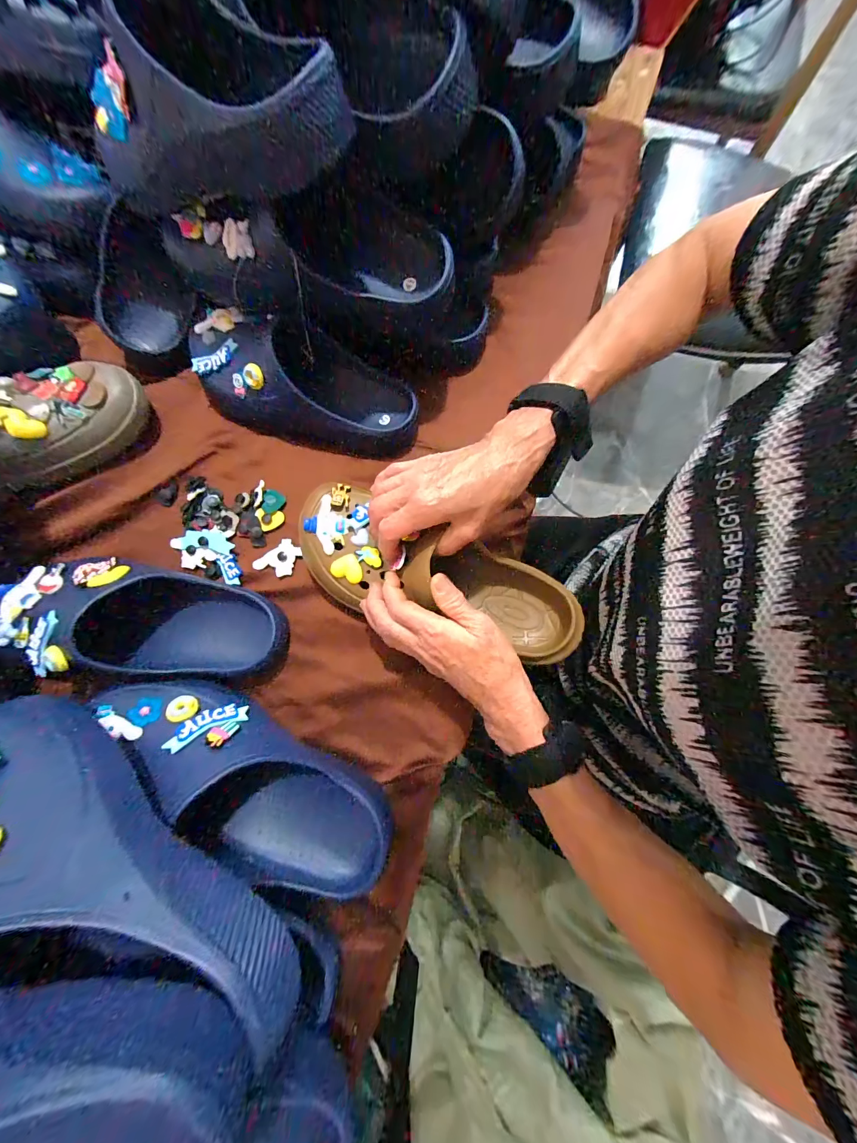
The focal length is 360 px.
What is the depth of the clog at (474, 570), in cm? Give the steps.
Edges: (299, 519), (577, 649)
Actual size ≈ 29.2 cm
Apparent size = √((577 − 299)² + (649 − 519)²) = 307 px
Distance from the camera = focal length × actual size ÷ apparent size = 360 × 29.2 ÷ 307 = 34.2 cm
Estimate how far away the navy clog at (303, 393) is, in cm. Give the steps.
Edges: (189, 352), (418, 418)
Actual size ≈ 27.6 cm
Apparent size = √((418 − 189)² + (418 − 352)²) = 238 px
Distance from the camera = focal length × actual size ÷ apparent size = 360 × 27.6 ÷ 238 = 41.7 cm
